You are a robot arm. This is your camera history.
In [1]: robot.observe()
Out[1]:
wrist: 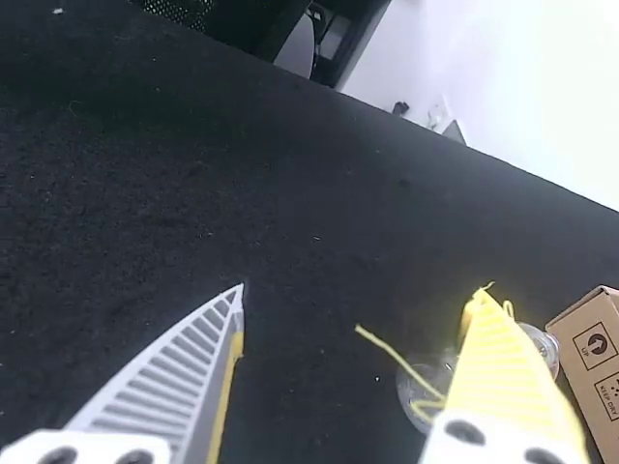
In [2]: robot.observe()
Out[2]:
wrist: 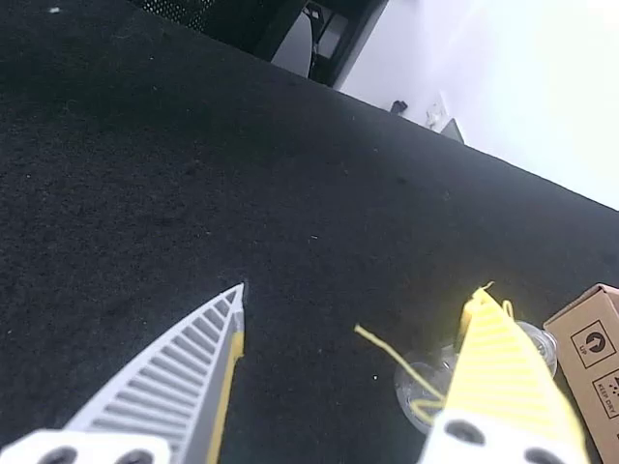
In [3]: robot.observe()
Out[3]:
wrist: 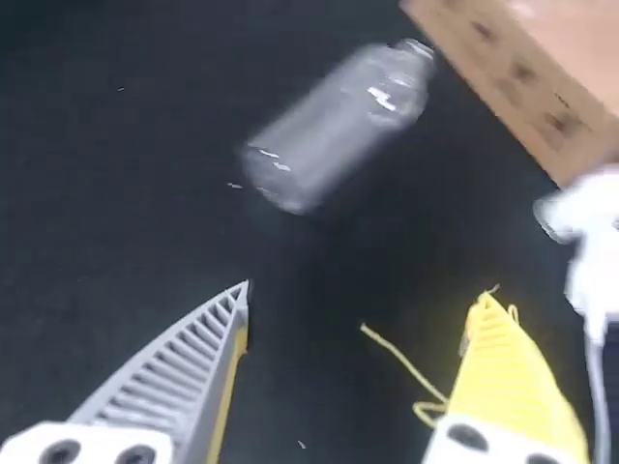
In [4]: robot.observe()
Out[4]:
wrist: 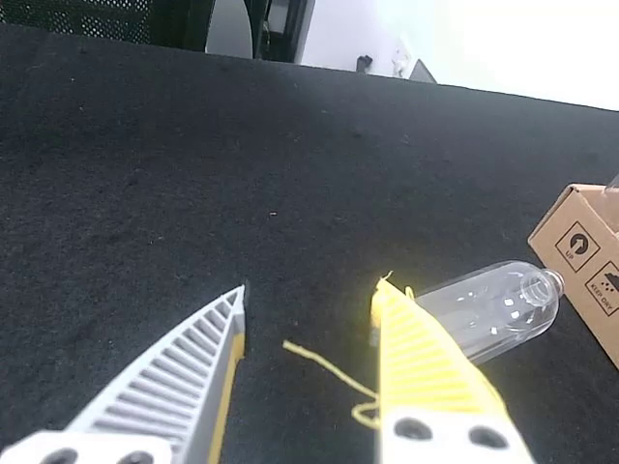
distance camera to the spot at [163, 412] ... 0.083 meters.
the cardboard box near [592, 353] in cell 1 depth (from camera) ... 0.272 meters.
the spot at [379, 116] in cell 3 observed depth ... 0.236 meters.
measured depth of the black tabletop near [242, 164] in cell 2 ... 0.290 meters.
